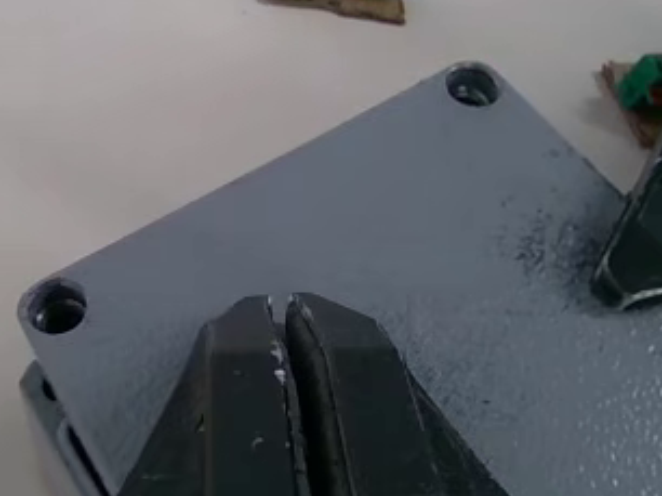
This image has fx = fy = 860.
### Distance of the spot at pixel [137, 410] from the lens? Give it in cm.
About 10.0cm.

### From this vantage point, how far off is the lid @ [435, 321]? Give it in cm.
About 11.0cm.

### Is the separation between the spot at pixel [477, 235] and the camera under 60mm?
No.

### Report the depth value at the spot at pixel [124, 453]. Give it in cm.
About 9.7cm.

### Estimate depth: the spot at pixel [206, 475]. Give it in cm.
About 6.5cm.

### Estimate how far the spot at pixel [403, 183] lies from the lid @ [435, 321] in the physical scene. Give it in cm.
About 2.1cm.

